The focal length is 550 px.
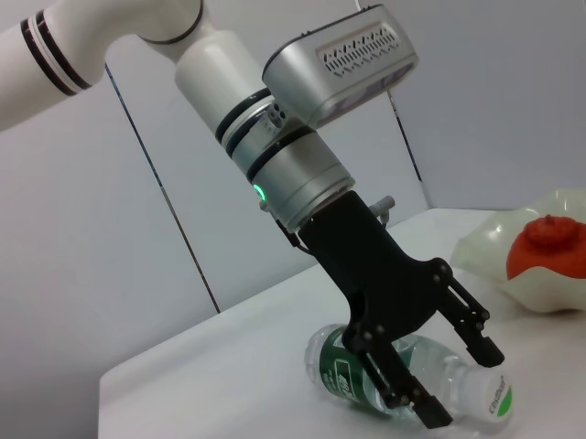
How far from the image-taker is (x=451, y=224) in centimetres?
83.6

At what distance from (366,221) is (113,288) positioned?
0.579 metres

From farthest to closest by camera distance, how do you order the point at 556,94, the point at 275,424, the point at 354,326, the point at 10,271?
the point at 10,271 > the point at 556,94 > the point at 275,424 > the point at 354,326

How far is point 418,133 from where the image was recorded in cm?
90.2

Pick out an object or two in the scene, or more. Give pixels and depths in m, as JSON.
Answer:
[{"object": "orange", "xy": [550, 248], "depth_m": 0.477}]

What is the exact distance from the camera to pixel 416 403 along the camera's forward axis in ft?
1.034

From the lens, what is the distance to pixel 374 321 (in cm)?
32.8

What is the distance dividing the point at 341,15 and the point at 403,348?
65.2 centimetres

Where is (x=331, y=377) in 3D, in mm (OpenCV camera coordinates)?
(25, 120, 425)

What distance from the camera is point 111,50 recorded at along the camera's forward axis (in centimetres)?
80.1

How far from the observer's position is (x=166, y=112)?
32.66 inches

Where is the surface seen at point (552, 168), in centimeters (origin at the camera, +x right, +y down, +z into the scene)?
(31.0, -6.3, 68.4)

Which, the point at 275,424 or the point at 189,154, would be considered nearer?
the point at 275,424

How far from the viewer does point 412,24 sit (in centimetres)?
79.8

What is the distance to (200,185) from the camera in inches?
33.73

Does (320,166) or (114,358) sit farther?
(114,358)

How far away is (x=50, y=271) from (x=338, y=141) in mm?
478

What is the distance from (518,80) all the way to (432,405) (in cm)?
48.3
